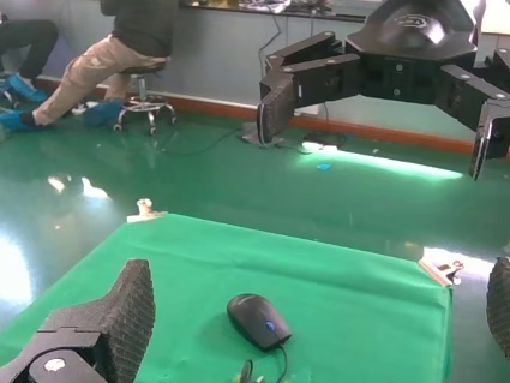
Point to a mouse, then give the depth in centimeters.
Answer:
[259, 321], 71 cm
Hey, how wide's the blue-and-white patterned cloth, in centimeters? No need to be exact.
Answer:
This photo doesn't show any blue-and-white patterned cloth.
